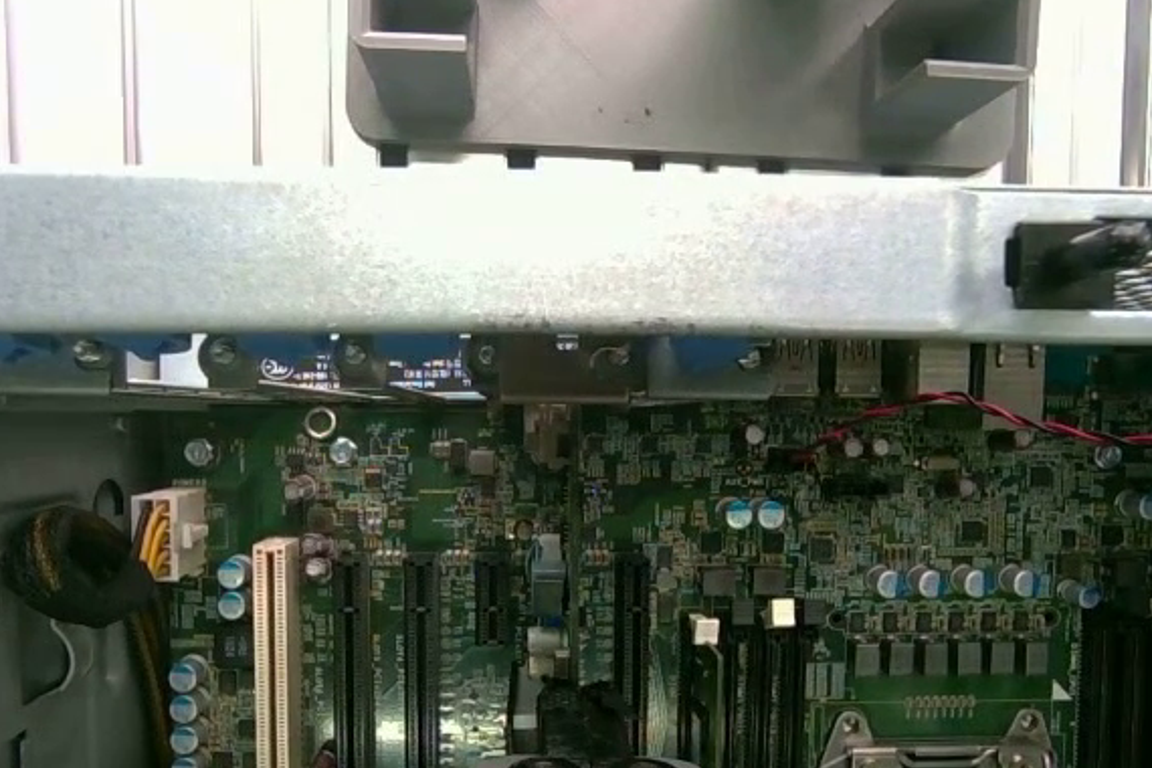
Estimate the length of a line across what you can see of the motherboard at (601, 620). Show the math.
Actual size ≈ 27.4 cm
Edges: (172, 603), (1082, 640)
Size in pixels = √((1082 - 172)² + (640 - 603)²) = 911 px
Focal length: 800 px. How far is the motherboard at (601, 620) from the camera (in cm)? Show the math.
Distance from the camera = focal length × actual size / size in pixels = 800 × 27.4 / 911 = 24.1 cm
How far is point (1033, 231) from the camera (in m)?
0.084
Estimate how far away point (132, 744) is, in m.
0.223
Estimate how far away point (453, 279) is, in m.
0.082
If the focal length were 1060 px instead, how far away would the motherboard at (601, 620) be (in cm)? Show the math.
Distance from the camera = focal length × actual size / size in pixels = 1060 × 27.4 / 911 = 31.9 cm
